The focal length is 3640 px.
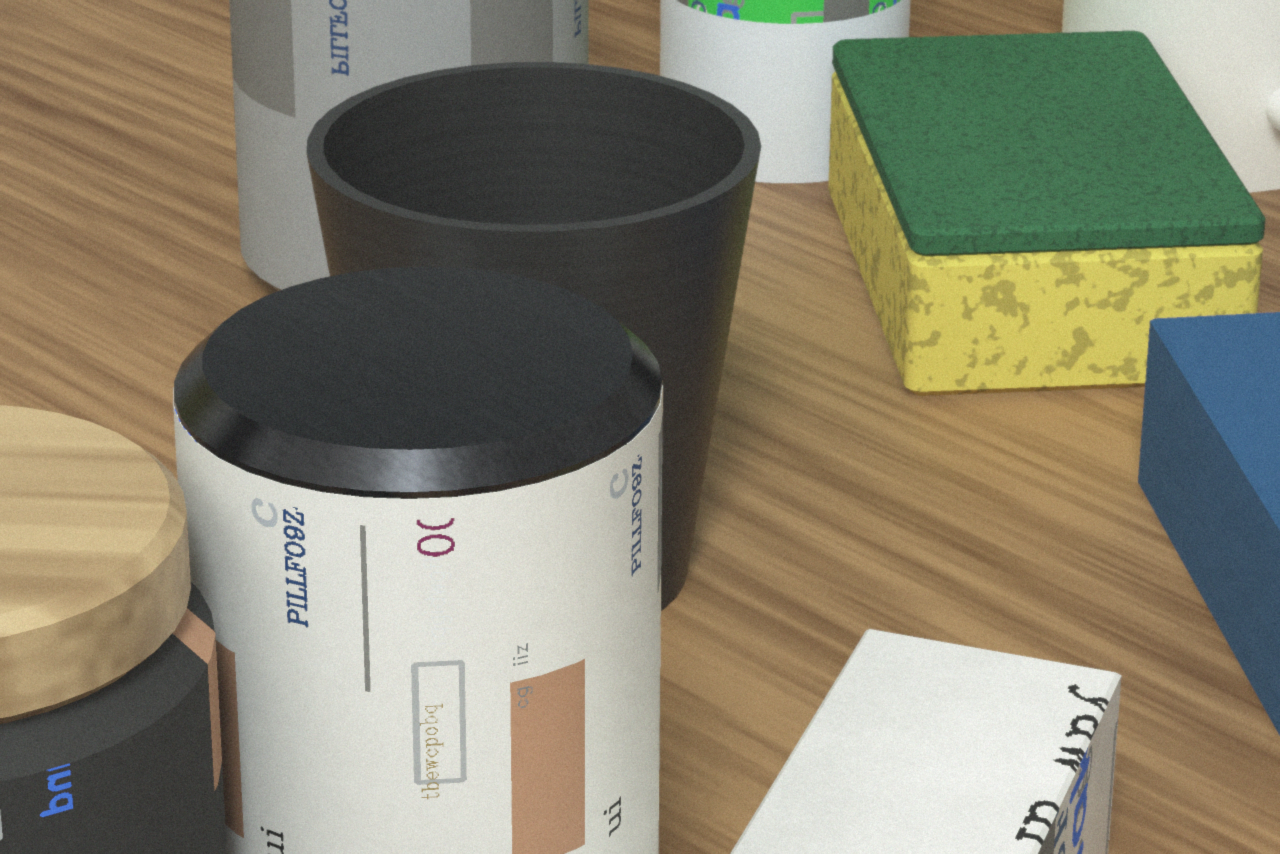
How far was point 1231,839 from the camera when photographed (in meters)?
0.609

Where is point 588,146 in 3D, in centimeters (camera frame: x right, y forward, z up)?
(-1.0, 69.1, 5.3)

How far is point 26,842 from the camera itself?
0.444 metres

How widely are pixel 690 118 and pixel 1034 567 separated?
4.26 inches

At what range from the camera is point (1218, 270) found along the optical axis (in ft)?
2.470

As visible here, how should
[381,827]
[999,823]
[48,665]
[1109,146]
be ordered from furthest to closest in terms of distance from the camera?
[1109,146]
[999,823]
[381,827]
[48,665]

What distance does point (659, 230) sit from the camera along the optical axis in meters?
0.625

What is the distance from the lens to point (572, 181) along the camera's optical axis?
69.4 cm

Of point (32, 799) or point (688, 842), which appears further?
point (688, 842)

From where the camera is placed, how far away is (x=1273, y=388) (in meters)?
0.680

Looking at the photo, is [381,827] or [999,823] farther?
[999,823]

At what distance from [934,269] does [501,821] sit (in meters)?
0.283

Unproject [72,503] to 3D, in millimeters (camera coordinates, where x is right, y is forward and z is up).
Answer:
(-72, 461, -10)

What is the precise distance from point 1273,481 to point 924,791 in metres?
0.126

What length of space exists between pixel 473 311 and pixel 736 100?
0.362 meters

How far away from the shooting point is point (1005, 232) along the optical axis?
744mm

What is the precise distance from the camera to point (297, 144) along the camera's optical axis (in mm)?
773

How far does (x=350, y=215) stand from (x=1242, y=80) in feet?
0.955

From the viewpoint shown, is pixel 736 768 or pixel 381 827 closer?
pixel 381 827

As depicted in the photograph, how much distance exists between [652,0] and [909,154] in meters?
0.214

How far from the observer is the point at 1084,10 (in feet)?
2.831

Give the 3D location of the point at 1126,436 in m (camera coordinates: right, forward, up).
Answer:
(0.099, 0.745, -0.002)

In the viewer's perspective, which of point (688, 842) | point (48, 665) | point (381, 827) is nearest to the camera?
point (48, 665)
